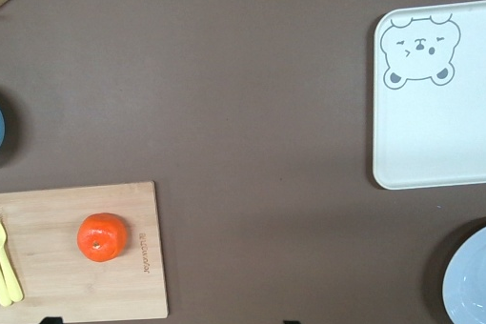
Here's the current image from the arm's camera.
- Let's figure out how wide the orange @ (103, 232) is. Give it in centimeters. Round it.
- roughly 7 cm
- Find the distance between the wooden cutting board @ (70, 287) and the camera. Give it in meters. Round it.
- 0.64 m.
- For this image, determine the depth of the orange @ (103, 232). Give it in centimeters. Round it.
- About 55 cm.
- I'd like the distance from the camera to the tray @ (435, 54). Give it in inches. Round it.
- 22 in, roughly.
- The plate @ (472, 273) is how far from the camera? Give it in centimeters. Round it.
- The camera is 60 cm from the plate @ (472, 273).
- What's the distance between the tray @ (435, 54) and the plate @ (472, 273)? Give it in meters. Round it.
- The distance is about 0.36 m.
